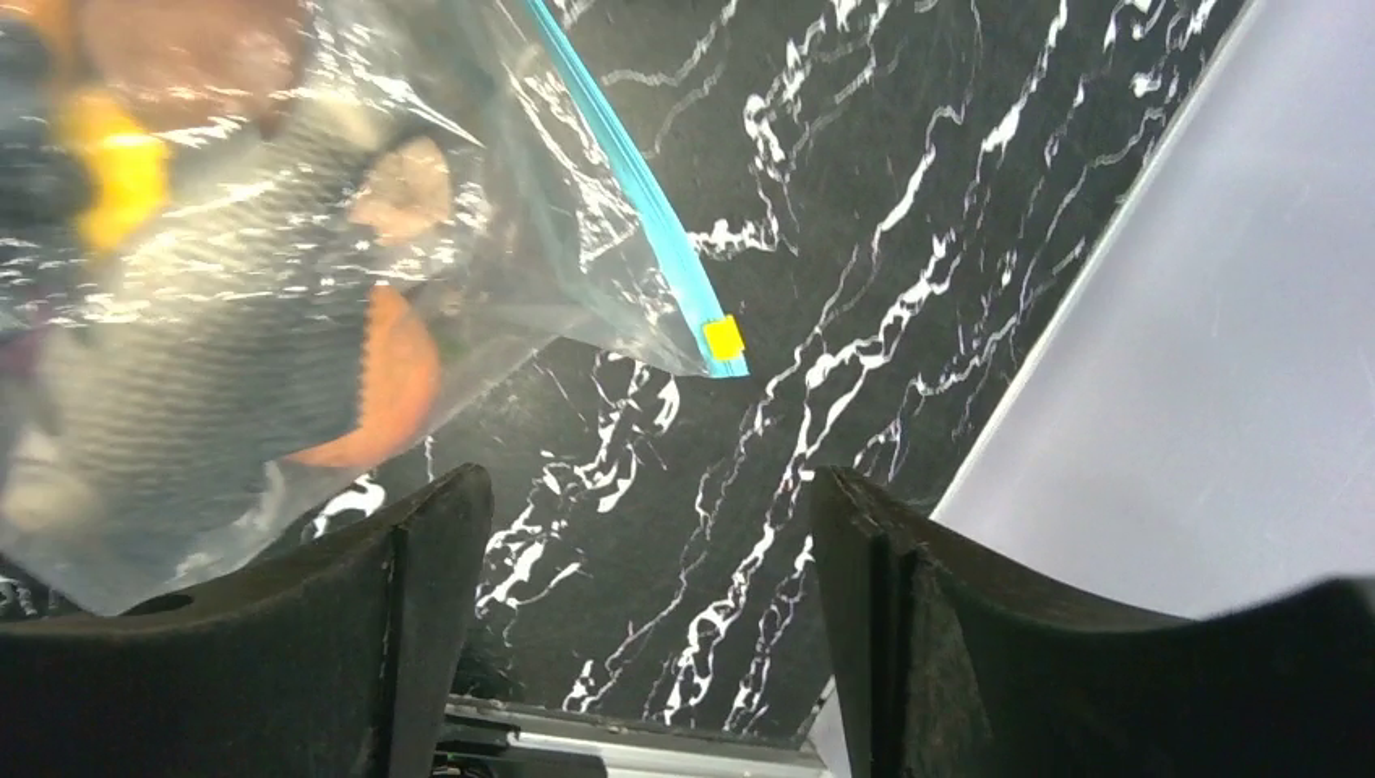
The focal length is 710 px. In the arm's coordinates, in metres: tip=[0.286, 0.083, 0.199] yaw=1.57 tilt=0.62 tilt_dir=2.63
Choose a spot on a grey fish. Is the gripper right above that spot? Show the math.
Grey fish: at (203, 363)
Going straight down, the gripper lands at: (523, 301)
Offset right in the image ≈ -0.098 m
Offset up in the image ≈ 0.012 m (measured parallel to the ground, though from here the point appears below the landing spot)
Image right, in the arm's axes = (cos(yaw), sin(yaw)) = (cos(1.57), sin(1.57)) = (0.001, 1.000)
Image up, in the arm's axes = (-sin(yaw), cos(yaw)) = (-1.000, 0.001)
Move = offset right × image right + offset up × image up = -0.098 × (0.001, 1.000) + 0.012 × (-1.000, 0.001) = (-0.012, -0.098) m
Goal = tip + move = (0.286, 0.083) + (-0.012, -0.098) = (0.274, -0.015) m
Distance to move = √((-0.012)² + (-0.098)²) = 0.099 m
Lined up (within 0.02 m)? 0.099 ≥ 0.02, so no
